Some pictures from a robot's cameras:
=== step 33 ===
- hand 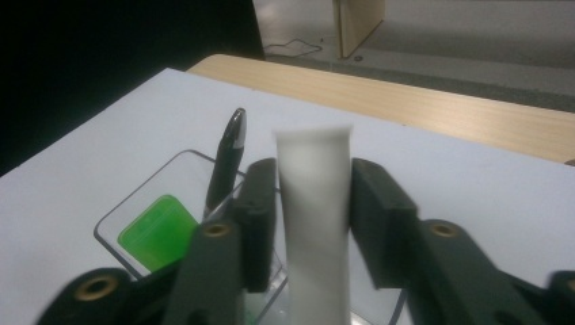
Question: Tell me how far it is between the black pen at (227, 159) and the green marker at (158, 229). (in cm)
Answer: 4.0 cm

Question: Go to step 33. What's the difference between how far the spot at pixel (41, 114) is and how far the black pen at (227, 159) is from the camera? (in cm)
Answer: 56.8 cm

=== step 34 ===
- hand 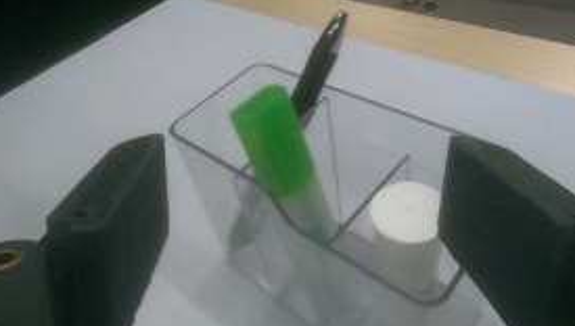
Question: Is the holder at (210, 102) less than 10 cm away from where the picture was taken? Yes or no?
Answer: no

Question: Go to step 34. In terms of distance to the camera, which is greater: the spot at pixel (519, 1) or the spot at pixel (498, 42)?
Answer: the spot at pixel (519, 1)

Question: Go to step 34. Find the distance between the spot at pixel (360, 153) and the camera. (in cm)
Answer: 21.6 cm

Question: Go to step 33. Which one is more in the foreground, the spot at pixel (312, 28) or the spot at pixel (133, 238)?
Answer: the spot at pixel (133, 238)

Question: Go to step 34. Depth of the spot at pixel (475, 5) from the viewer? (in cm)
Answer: 176.7 cm

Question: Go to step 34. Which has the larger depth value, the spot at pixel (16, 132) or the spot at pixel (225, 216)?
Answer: the spot at pixel (16, 132)

